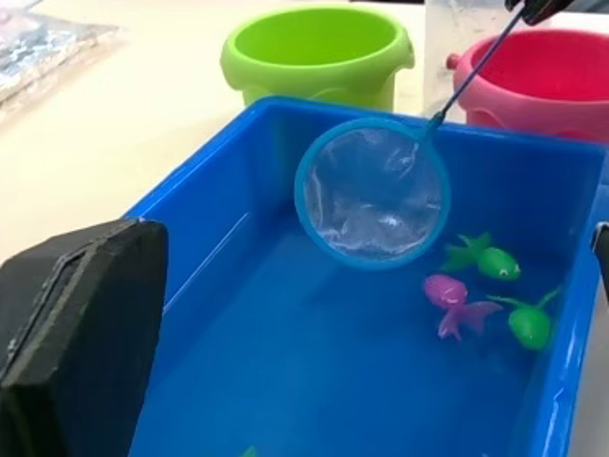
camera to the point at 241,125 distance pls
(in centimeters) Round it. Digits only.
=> 33
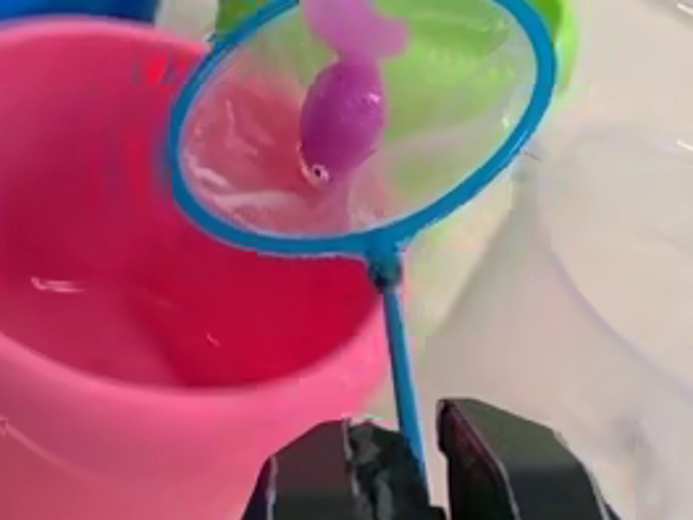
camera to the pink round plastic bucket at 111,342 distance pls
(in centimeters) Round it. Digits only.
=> 27
